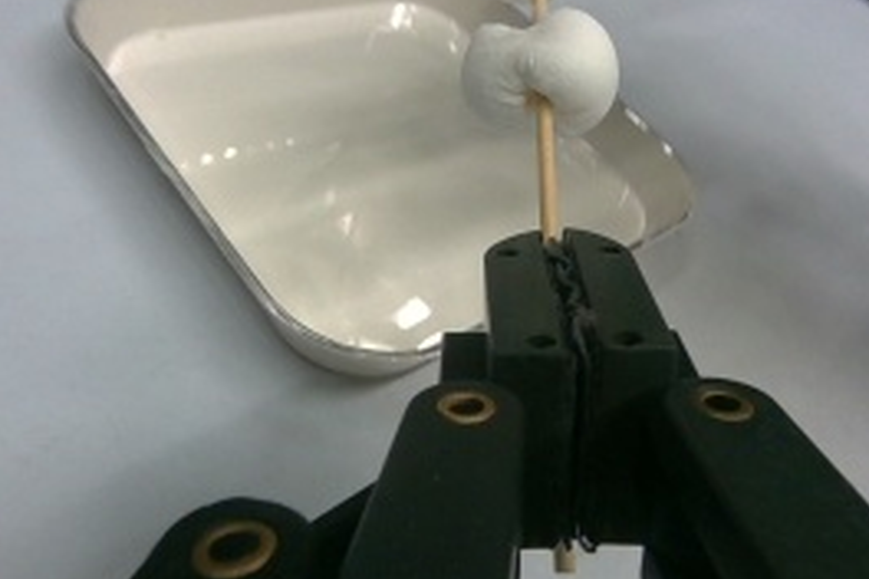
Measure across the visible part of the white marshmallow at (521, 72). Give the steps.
Actual size ≈ 3.0 cm
Edge pixels: (462, 72), (617, 72)
Size in the image = 617 − 462 = 155 px
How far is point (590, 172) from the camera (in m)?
0.246
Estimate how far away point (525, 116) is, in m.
0.144
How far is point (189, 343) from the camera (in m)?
0.158
